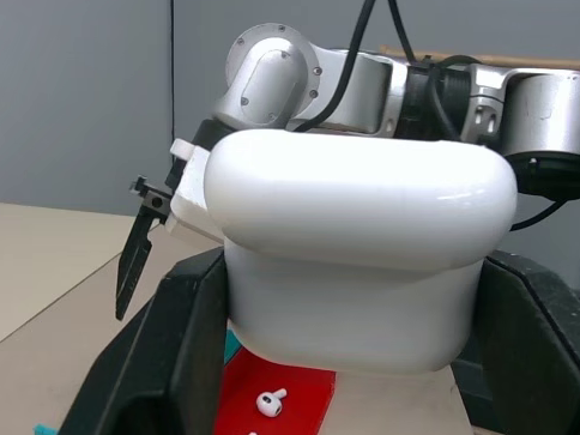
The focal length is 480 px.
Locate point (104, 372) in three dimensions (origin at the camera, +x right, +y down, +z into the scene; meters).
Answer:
(-0.025, 0.021, 0.064)

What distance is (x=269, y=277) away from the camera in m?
0.09

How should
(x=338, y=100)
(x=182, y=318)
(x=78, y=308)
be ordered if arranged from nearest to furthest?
(x=182, y=318)
(x=338, y=100)
(x=78, y=308)

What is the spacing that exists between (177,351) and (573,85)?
1.043 ft

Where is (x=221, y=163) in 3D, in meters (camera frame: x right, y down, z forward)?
(-0.012, -0.009, 0.082)

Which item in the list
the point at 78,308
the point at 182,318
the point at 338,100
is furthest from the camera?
the point at 78,308

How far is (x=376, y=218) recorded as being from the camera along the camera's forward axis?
76 mm

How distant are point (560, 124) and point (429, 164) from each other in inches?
10.51

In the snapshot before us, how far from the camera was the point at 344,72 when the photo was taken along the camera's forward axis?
0.30m

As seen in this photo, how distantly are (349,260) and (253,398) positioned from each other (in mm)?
290

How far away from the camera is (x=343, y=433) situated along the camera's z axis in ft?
1.03

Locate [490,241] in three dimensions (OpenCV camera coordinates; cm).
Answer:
(3.3, 0.4, 7.6)

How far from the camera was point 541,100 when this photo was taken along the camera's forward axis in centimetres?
29.9

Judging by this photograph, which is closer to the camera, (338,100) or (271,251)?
(271,251)

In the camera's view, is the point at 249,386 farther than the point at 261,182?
Yes

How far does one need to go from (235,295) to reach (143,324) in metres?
0.03

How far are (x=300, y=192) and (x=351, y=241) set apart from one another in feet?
0.04

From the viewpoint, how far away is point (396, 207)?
7.5 centimetres

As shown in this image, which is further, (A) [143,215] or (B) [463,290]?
(A) [143,215]

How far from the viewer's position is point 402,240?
76 mm

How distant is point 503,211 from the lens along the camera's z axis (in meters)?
0.07

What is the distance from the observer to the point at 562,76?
297 mm
